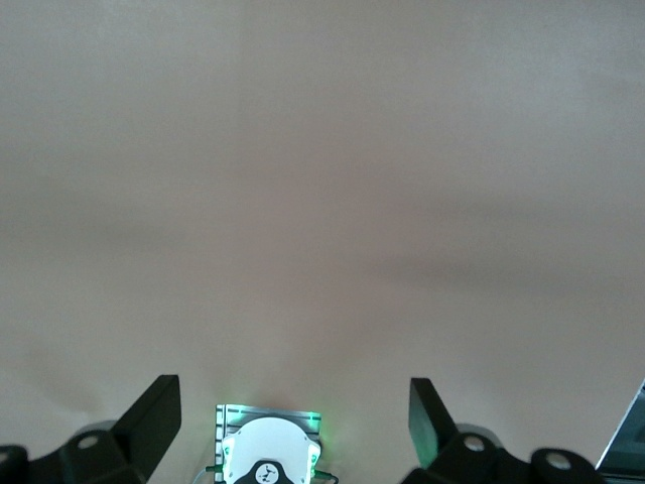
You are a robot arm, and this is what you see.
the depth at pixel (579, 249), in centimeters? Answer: 60.4
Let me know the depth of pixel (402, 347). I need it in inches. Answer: 26.4
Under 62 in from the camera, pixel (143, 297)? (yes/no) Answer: yes
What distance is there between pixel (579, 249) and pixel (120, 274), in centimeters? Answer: 72.6
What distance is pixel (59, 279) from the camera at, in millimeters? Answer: 622
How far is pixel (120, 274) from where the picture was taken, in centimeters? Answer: 61.8
